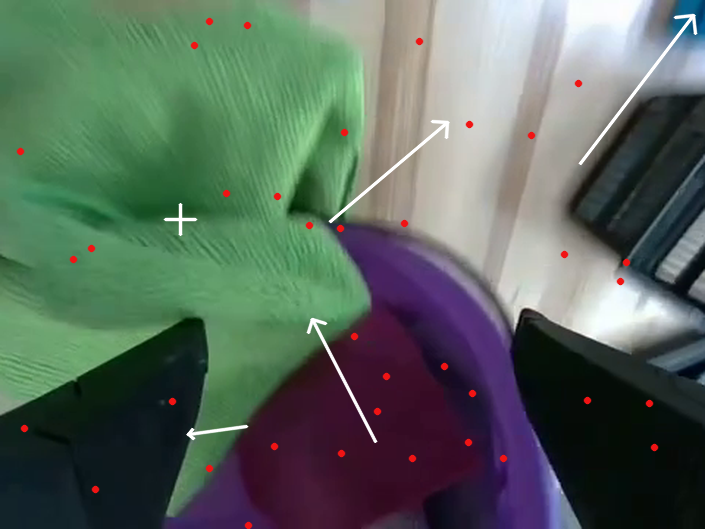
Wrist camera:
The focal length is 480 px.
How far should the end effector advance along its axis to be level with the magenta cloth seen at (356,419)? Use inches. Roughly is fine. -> 2 in.
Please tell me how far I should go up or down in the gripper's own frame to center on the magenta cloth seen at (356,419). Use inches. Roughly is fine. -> 2 in down.
